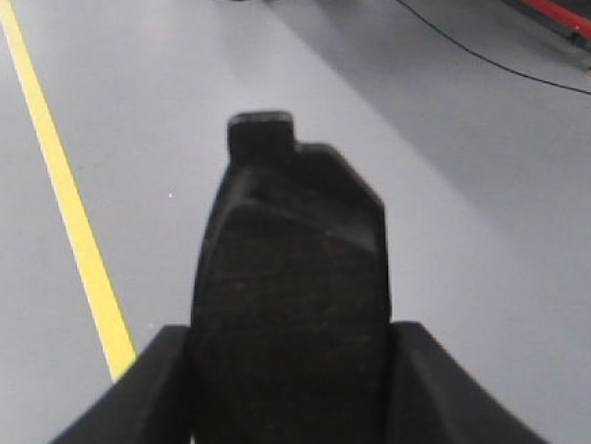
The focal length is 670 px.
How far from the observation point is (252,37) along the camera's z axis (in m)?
2.58

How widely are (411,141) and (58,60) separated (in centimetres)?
128.0

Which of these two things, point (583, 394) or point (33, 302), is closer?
point (583, 394)

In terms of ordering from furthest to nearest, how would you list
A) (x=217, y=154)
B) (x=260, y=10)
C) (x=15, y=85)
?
(x=260, y=10), (x=15, y=85), (x=217, y=154)

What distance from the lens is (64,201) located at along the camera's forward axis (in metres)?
1.75

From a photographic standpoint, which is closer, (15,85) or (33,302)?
(33,302)

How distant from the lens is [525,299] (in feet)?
5.11

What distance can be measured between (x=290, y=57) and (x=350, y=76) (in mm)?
253

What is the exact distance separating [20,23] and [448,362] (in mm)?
2811

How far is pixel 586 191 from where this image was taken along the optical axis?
189.0 cm

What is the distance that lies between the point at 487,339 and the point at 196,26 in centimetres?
174.7

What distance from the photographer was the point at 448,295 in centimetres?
155.7

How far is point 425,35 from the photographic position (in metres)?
2.64

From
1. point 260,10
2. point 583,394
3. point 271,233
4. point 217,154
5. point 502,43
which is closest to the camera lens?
point 271,233

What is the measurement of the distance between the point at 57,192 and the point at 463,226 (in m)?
1.08

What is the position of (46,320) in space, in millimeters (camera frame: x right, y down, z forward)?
(-534, 210, 1444)

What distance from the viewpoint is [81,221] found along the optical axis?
1699 millimetres

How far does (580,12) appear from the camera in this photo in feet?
8.96

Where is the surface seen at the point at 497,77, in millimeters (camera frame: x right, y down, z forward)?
(722, -518, 2392)

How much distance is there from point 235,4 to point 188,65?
1.908 feet

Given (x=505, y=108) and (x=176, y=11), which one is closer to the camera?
(x=505, y=108)

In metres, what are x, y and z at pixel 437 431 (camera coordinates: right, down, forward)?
(0.019, 0.028, 0.092)

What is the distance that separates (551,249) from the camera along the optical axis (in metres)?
1.70
